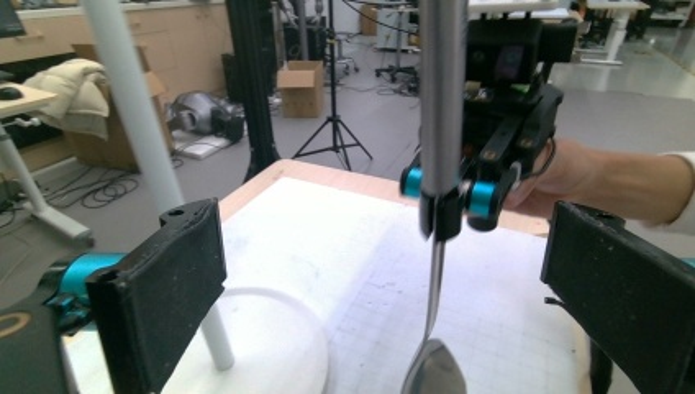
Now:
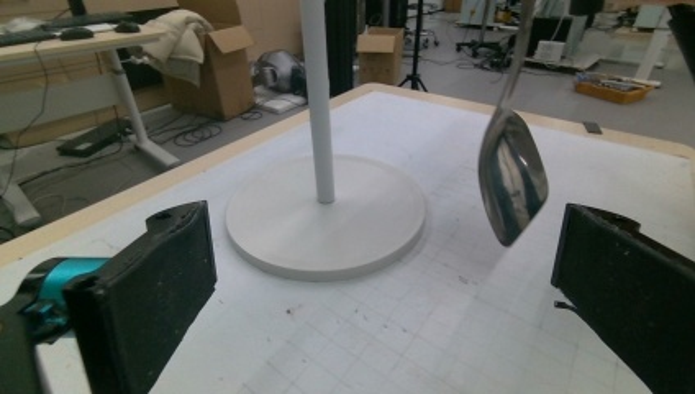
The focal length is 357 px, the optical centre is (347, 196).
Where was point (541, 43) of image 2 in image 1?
hidden
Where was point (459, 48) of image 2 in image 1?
[378, 74]
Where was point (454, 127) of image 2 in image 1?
[361, 225]
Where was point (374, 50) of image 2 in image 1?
[295, 85]
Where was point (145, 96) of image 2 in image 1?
[42, 151]
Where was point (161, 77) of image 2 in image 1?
[60, 132]
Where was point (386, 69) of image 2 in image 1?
[309, 103]
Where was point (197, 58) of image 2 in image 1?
[101, 111]
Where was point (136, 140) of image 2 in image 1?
[33, 208]
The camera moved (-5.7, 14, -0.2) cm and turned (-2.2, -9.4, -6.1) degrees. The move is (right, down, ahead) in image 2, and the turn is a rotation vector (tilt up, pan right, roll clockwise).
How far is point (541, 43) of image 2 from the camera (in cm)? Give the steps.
Match in image 1: hidden, so can't triangulate
Estimated depth: about 306.3 cm
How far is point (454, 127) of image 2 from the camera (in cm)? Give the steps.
Match in image 1: (361, 225)
Lens distortion: small
Without the rotation = (361, 225) rotated by (2.2, 9.4, 6.1) degrees = (418, 216)
Disparity in y = 216 - 127 = 89 px
Pixels from centre = 216 - 196 = 20 px
Depth = (focal length * move down - pixels from centre * move ahead) / disparity = (357 * 14 - 20 * (-0.2)) / 89 = (4998 - (-4)) / 89 = 5002 / 89 = 56.2 cm
